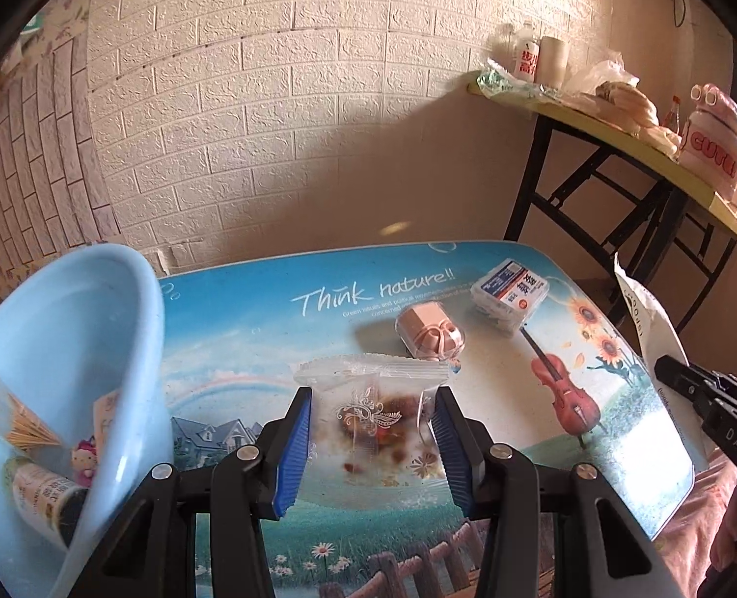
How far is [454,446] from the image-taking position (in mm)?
83

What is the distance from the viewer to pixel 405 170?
692mm

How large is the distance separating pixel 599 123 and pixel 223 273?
51.0 centimetres

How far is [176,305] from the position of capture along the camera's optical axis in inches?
9.58

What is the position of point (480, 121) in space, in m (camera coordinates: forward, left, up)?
(0.625, -0.277, 0.449)

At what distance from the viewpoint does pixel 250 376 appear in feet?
0.63

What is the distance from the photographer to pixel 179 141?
50.8 centimetres

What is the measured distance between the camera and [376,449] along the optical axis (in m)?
0.10

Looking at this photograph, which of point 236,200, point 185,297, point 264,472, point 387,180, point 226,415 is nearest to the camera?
point 264,472

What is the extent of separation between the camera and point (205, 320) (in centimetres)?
23.1

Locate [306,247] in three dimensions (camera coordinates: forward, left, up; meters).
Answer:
(0.781, 0.165, 0.137)

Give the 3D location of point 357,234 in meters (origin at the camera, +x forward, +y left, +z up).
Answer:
(0.790, 0.030, 0.171)

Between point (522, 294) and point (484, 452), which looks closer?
point (484, 452)

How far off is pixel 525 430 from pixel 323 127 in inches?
25.82

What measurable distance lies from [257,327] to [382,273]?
5.00 inches

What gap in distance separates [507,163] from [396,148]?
0.32 m

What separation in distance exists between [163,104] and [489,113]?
29.97 inches

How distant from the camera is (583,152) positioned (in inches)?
23.52

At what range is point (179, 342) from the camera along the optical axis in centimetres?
21.0

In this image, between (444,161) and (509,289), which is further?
(444,161)

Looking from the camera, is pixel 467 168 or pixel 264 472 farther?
pixel 467 168

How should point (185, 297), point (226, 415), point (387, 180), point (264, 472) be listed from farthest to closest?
point (387, 180) > point (185, 297) > point (226, 415) > point (264, 472)

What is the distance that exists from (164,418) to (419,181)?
2.401 ft
